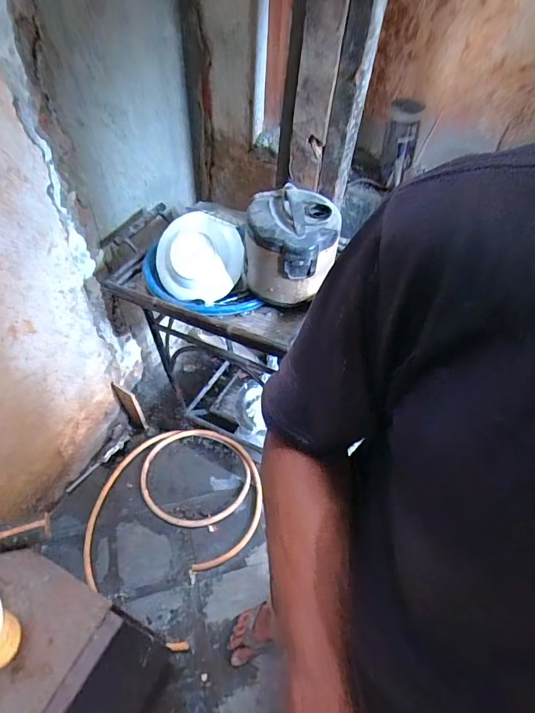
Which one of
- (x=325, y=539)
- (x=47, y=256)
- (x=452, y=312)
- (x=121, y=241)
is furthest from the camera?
(x=121, y=241)

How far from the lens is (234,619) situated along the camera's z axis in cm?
119.1

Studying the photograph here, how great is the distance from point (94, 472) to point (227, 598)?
0.615 m

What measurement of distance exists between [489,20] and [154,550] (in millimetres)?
1685

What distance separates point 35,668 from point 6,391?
2.448 feet

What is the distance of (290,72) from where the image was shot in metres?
1.009

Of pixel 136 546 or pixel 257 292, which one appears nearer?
pixel 257 292

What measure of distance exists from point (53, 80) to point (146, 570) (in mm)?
1275

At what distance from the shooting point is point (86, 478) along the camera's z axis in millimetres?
1429

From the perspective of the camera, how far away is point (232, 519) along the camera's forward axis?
135.1 centimetres

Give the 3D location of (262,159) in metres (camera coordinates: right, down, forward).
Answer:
(-0.015, -0.611, 1.299)

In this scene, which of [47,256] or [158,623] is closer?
[47,256]

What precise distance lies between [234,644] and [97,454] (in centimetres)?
75.3

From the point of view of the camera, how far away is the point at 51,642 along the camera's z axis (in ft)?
1.549

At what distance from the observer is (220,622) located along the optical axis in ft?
3.889

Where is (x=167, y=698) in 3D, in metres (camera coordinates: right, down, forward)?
(-0.255, 0.871, 1.066)

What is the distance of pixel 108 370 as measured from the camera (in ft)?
4.535

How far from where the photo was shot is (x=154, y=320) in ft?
3.842

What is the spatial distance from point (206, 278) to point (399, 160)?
0.631 m

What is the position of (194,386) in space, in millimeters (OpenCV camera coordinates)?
(-338, 136, 1928)

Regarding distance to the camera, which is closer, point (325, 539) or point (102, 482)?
point (325, 539)

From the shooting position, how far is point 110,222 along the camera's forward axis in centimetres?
117.7

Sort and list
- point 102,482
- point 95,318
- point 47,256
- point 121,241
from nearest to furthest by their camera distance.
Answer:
point 47,256
point 121,241
point 95,318
point 102,482
